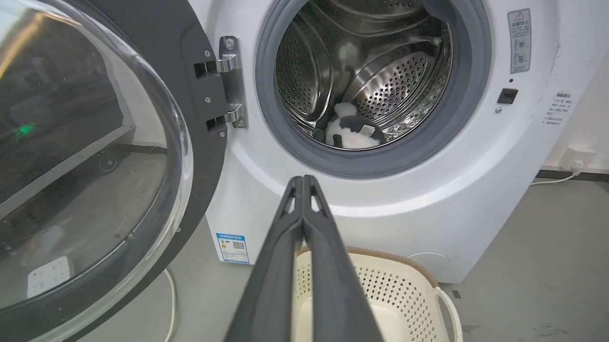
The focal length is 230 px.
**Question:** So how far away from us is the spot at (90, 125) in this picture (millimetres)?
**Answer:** 235 millimetres.

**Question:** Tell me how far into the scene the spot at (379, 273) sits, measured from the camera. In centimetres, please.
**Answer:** 51.0 centimetres.

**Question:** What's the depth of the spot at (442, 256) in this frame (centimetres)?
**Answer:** 51.1 centimetres.

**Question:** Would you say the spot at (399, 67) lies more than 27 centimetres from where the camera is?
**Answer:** Yes.

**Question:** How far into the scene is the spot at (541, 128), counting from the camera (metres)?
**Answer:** 0.344 metres.

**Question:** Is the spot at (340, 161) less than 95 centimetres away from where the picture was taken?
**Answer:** Yes.

